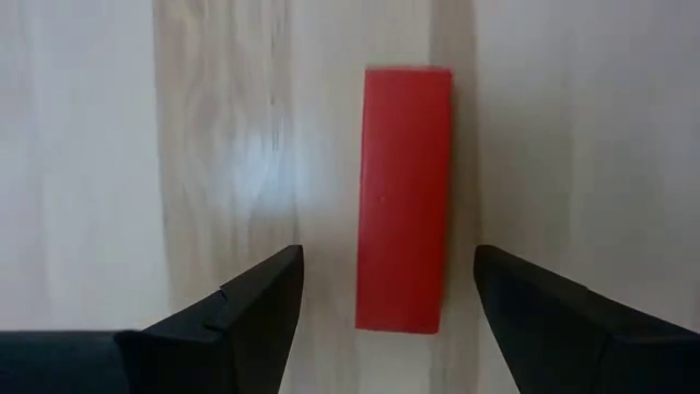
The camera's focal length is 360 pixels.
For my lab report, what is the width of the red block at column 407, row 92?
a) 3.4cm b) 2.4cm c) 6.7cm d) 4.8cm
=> b)
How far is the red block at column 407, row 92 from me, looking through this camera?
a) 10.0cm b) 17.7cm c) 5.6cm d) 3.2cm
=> a)
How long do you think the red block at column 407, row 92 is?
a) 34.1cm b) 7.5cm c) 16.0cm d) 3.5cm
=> b)
